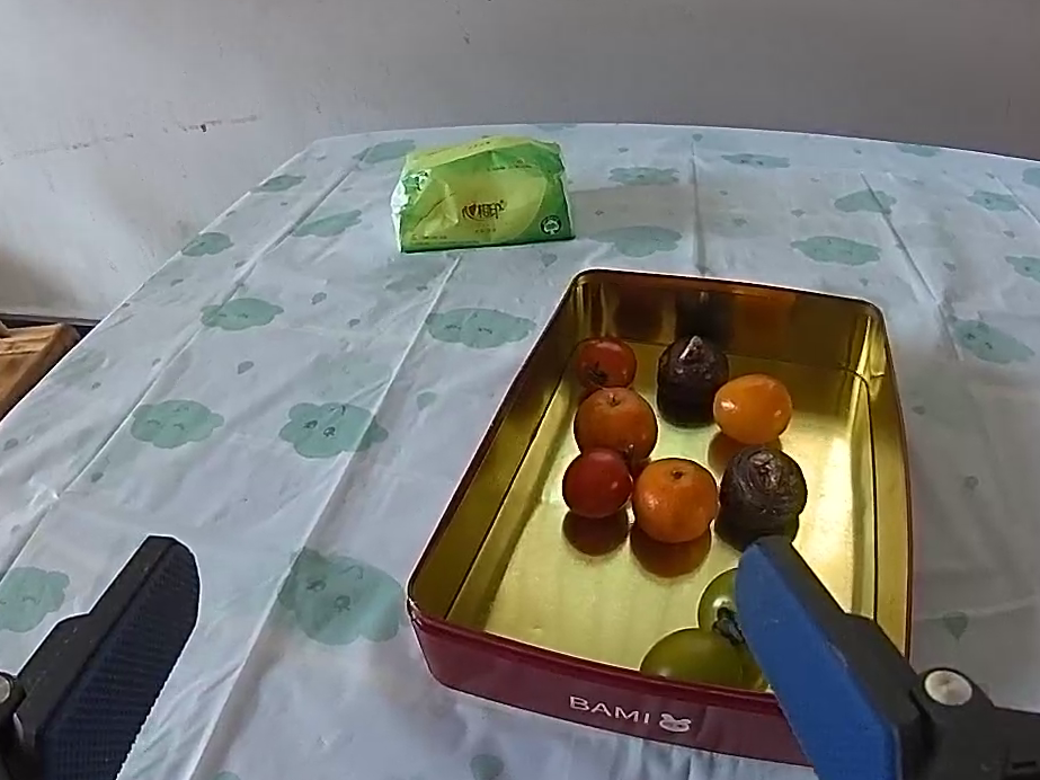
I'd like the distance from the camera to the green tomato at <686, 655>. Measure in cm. Approx. 21.0 cm
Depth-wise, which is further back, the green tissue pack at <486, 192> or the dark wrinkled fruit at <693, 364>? The green tissue pack
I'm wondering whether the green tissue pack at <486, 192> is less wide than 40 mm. No
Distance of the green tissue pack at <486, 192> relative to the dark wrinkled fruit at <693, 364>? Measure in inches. Approx. 9.1 in
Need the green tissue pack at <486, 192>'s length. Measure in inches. Approx. 5.2 in
